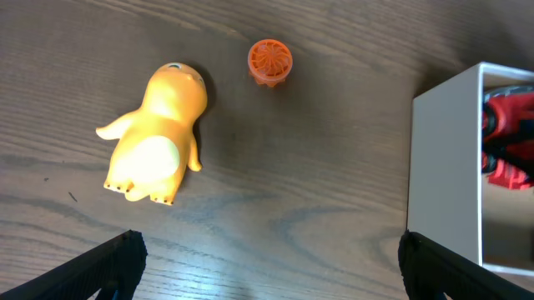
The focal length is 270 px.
whats the distance gripper tips -> the yellow duck-like toy
Write numbers in words.
Eighteen centimetres

